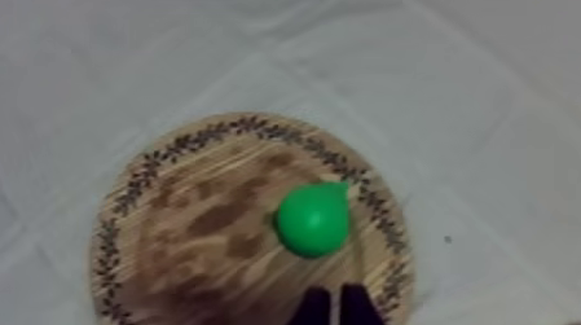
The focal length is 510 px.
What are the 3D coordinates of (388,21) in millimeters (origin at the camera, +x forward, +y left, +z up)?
(608, -120, 178)

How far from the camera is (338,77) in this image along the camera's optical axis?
1.845 ft

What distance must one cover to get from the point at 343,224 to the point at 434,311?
12.7cm

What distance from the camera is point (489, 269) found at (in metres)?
0.473

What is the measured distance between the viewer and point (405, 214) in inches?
19.45

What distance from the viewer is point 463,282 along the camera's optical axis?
46.6 centimetres

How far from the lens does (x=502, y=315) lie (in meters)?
0.452

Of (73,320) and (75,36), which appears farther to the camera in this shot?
(75,36)

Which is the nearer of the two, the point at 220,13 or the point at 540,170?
the point at 540,170

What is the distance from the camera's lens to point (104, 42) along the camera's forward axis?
0.564m

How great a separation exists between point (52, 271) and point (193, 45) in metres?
0.293

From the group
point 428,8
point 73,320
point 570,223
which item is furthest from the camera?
point 428,8

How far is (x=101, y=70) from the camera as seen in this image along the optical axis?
547mm

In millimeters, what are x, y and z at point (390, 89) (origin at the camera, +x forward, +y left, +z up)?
(559, -112, 83)

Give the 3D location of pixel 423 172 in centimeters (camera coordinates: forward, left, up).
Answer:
(51.6, -13.9, -1.1)

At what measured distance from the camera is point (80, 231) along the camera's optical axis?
0.462 metres

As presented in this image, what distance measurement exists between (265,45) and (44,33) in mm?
285

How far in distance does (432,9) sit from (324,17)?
14.9 centimetres

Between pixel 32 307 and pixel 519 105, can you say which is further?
pixel 519 105

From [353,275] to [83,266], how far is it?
260mm

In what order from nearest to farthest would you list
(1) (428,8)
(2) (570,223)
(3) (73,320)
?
1. (3) (73,320)
2. (2) (570,223)
3. (1) (428,8)

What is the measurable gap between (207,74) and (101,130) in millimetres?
132

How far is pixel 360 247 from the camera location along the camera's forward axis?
0.468 m
